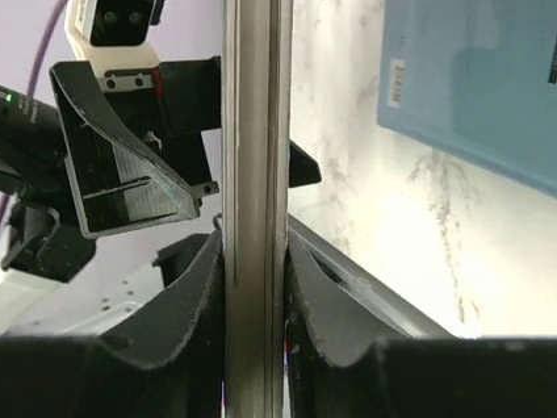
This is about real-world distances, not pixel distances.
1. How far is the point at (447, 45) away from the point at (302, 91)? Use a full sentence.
As the crow flies, the point at (447, 45) to the point at (302, 91) is 25.5 centimetres.
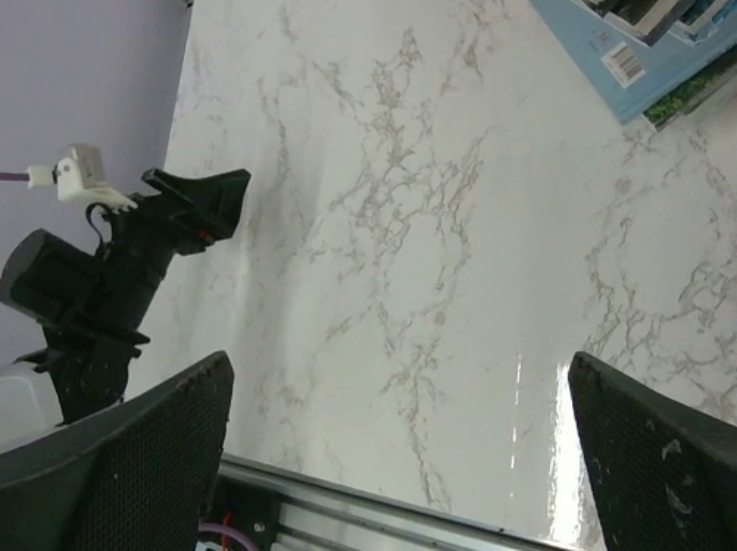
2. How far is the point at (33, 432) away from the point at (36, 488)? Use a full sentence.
As the crow flies, the point at (33, 432) to the point at (36, 488) is 48.8 centimetres.
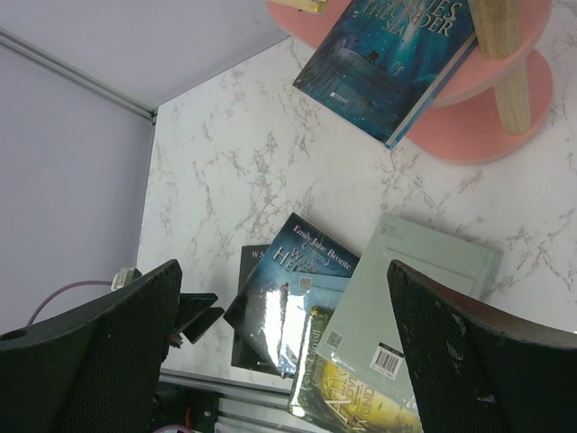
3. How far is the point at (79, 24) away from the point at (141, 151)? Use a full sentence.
As the crow flies, the point at (79, 24) to the point at (141, 151) is 36.5 centimetres.
